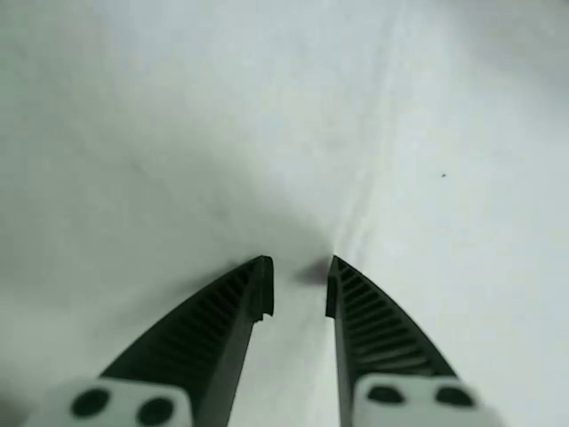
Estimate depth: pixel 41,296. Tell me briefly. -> The scene depth at pixel 41,296 is 115 mm.
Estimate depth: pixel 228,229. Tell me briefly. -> The scene depth at pixel 228,229 is 118 mm.
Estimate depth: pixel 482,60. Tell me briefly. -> The scene depth at pixel 482,60 is 116 mm.
